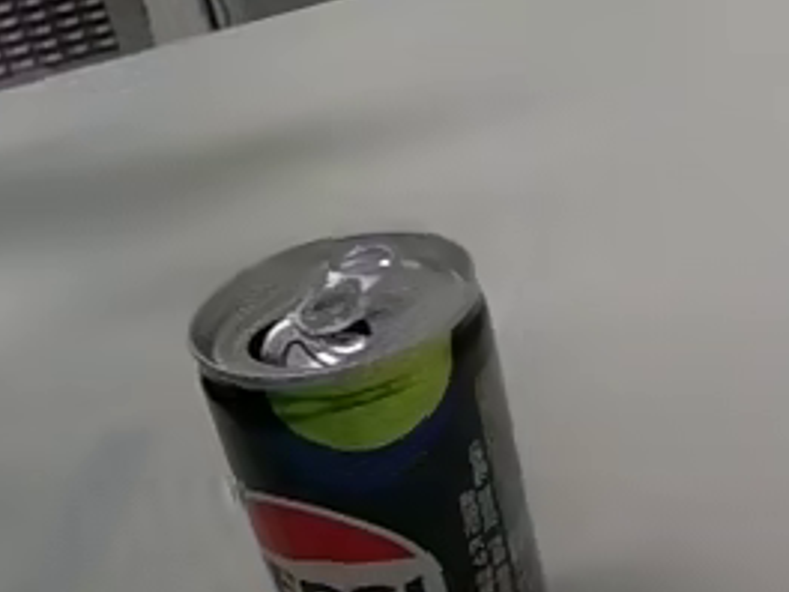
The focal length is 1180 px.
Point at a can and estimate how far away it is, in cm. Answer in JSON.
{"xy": [363, 426], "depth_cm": 19.2}
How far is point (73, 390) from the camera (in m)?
0.407
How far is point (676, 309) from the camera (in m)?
0.396
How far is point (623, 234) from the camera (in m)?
0.450
